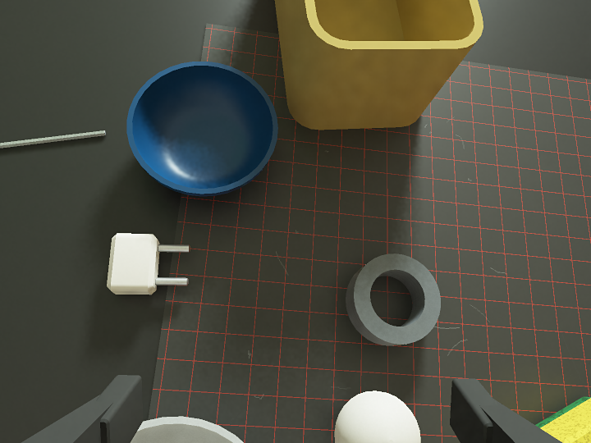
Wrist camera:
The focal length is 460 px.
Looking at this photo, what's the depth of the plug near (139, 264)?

24.8 centimeters

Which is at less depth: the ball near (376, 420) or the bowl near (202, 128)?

the ball

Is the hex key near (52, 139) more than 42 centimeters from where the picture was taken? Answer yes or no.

no

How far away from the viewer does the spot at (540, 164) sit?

32.3 centimeters

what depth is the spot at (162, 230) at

27.4 centimeters

